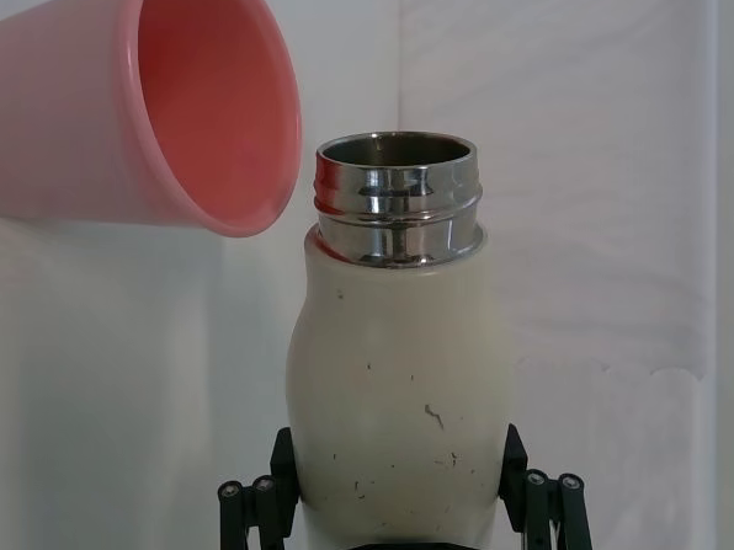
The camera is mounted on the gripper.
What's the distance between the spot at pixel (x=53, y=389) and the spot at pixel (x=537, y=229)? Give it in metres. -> 0.412
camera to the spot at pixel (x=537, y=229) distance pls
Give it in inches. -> 18.2
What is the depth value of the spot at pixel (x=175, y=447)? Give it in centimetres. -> 21.0
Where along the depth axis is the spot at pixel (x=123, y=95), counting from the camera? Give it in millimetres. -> 94
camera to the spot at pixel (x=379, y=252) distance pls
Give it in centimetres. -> 11.3
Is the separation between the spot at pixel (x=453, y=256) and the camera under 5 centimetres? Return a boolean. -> False
